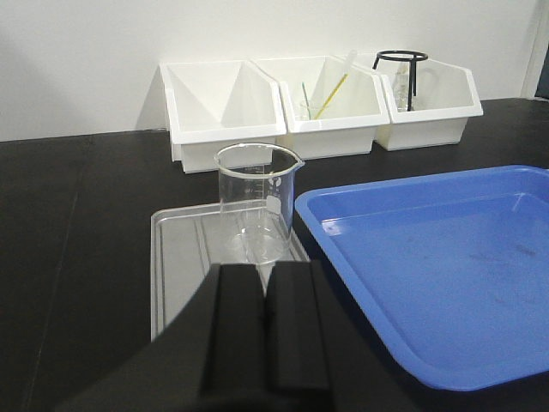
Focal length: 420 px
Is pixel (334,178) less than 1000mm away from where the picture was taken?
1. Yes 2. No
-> 1
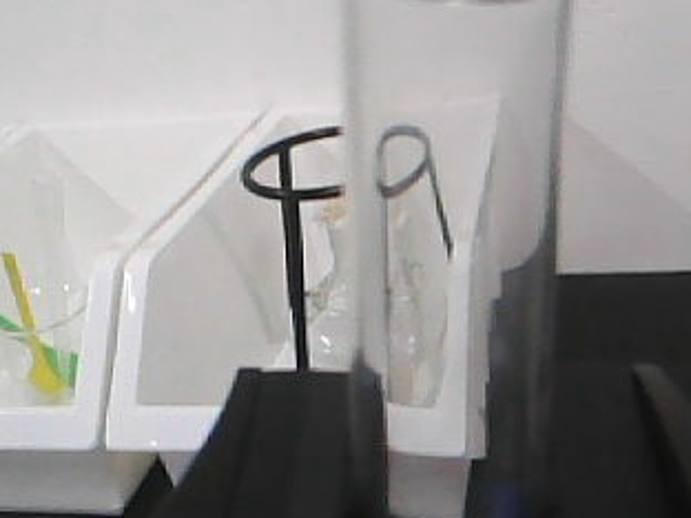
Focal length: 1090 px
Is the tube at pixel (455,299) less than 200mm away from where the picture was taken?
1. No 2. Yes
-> 1
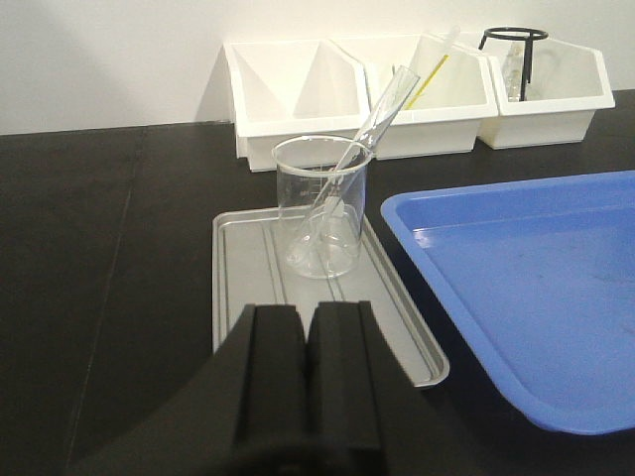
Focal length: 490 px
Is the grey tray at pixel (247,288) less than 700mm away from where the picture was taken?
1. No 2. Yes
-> 2
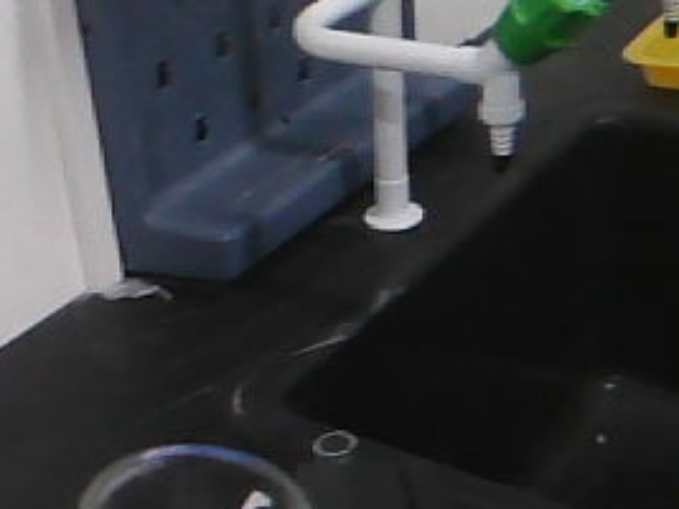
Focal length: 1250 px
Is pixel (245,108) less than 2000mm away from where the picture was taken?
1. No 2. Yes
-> 2
